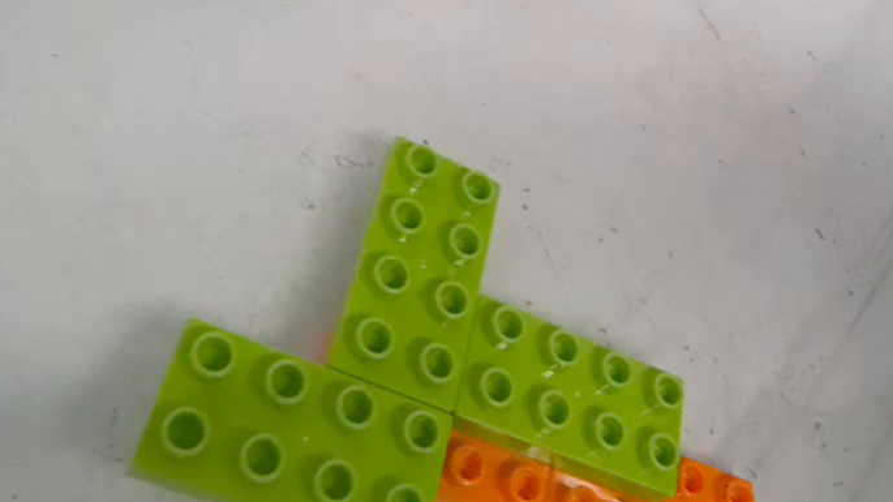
In a mirrored copy of this image, which would be further right, the lime-green lego brick at (x=269, y=437) or the green brick at (x=565, y=398)? Answer in JSON.
Answer: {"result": "the lime-green lego brick"}
Which side of the lime-green lego brick at (x=269, y=437) is the midpoint between the green brick at (x=565, y=398) and the lime-green lego brick at (x=269, y=437), left or right? Answer in JSON.
Answer: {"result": "right"}
